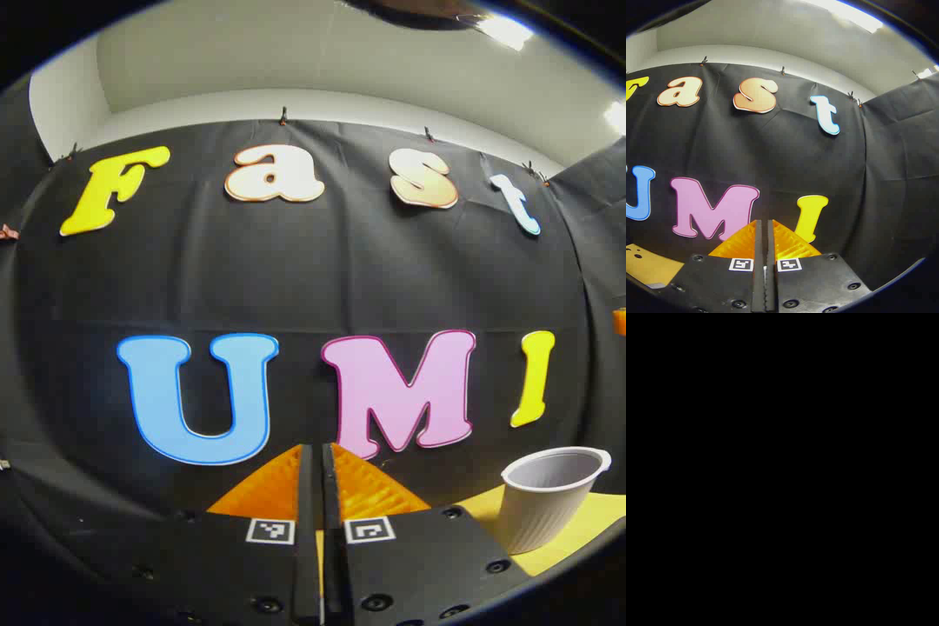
Between the spot at (834, 230) and the spot at (823, 87), which is at greater depth? -> The spot at (823, 87)
I need to know: is the spot at (719, 90) over 1 m from the camera? (yes/no) -> No
how far away is the spot at (734, 172) from the camera in this shot -> 0.476 m
